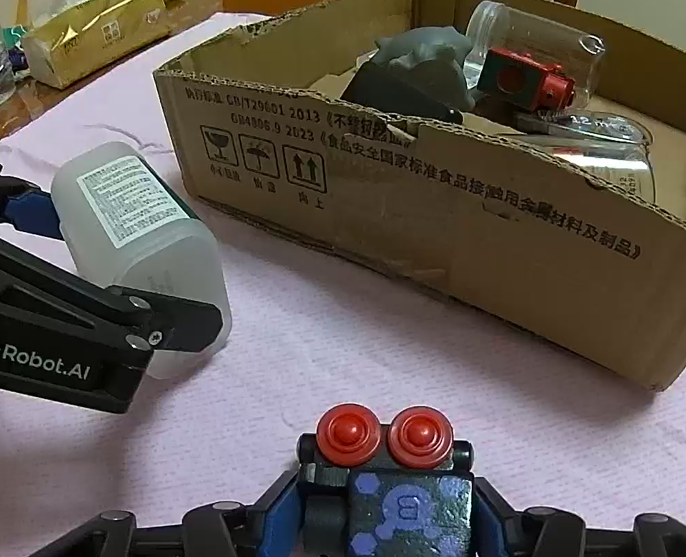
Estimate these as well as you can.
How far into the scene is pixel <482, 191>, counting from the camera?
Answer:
0.160 meters
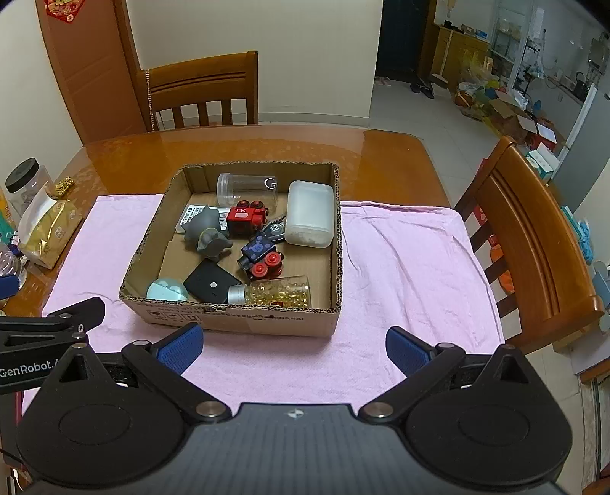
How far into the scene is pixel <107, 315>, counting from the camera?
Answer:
0.344 meters
